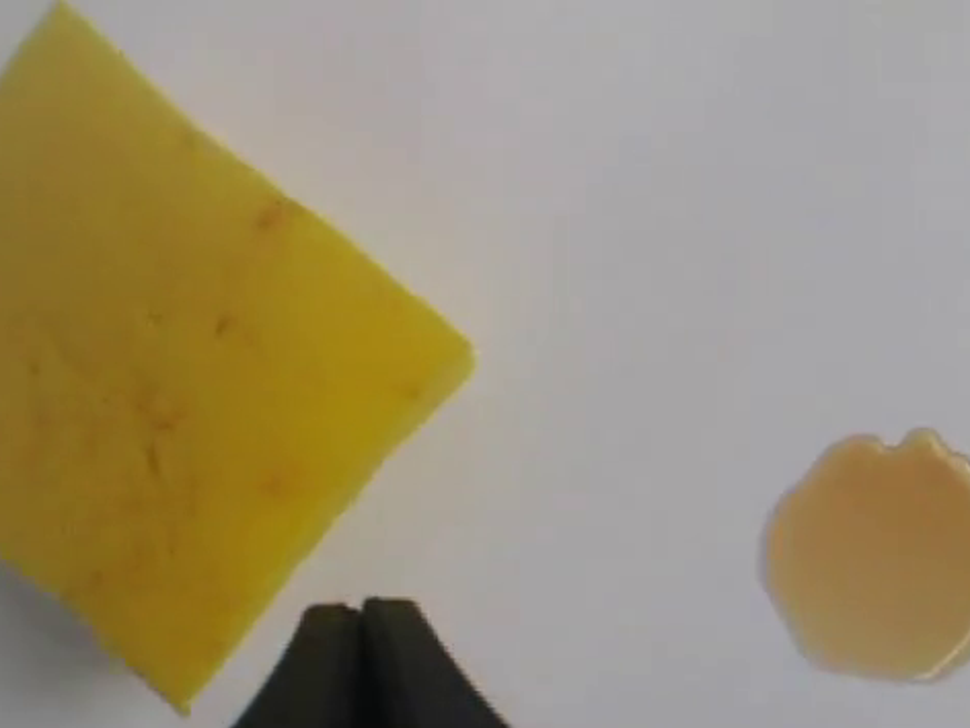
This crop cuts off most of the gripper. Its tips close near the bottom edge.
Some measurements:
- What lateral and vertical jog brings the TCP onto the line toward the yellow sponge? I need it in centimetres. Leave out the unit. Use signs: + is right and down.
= -4.7, -1.2
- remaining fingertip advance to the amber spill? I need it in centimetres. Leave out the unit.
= 11.3
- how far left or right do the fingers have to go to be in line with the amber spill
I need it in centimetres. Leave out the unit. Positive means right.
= 12.3
